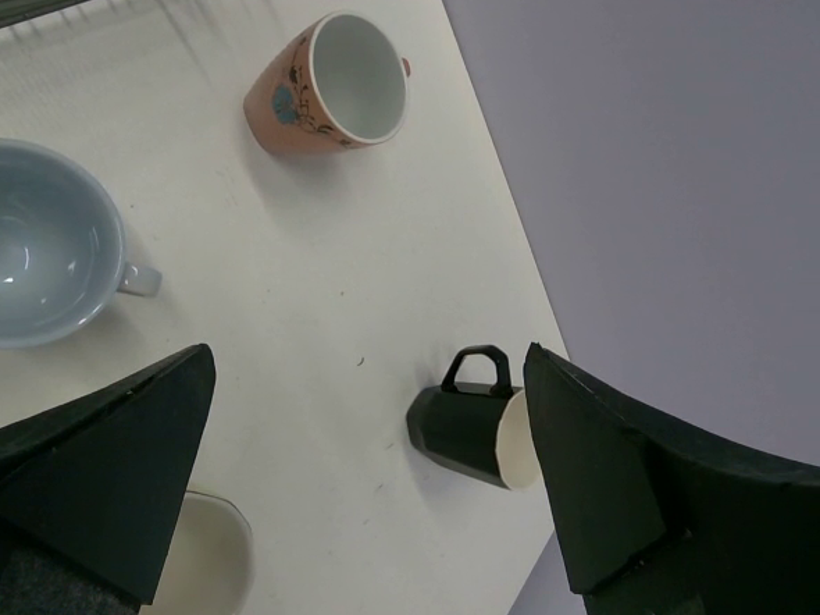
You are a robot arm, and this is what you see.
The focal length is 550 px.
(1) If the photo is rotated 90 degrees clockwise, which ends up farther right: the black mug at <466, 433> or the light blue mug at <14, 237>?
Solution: the light blue mug
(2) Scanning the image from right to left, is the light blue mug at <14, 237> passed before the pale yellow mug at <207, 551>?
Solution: no
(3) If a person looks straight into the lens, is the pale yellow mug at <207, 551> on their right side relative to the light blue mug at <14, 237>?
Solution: no
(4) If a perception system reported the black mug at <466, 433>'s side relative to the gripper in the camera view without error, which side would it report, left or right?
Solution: right
